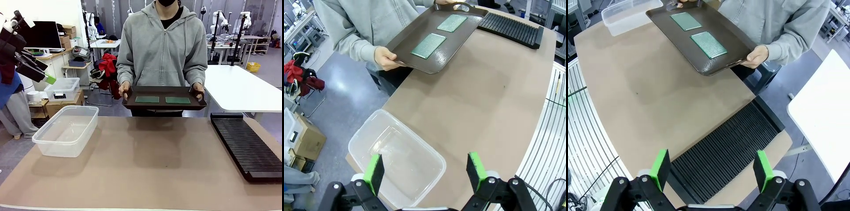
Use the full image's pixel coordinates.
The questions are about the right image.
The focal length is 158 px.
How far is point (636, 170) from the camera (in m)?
0.474
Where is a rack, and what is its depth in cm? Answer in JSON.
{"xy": [731, 149], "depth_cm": 55.3}
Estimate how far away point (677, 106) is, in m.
0.596
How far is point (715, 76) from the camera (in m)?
0.684
